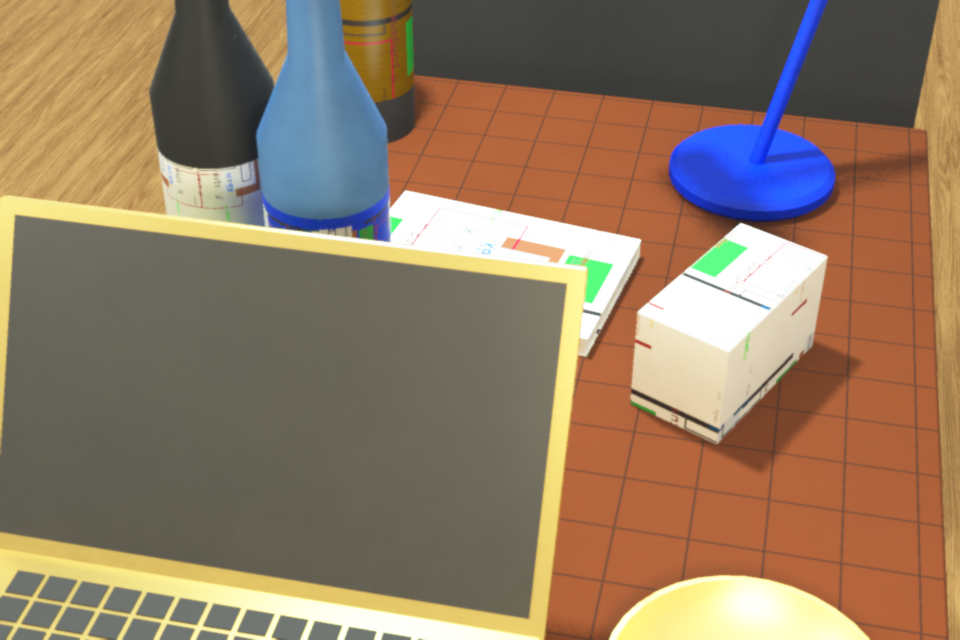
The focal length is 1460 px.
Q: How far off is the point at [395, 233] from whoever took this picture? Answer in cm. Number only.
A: 107.8
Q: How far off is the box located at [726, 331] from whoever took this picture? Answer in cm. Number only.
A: 88.4
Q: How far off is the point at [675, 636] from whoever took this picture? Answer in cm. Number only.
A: 77.4
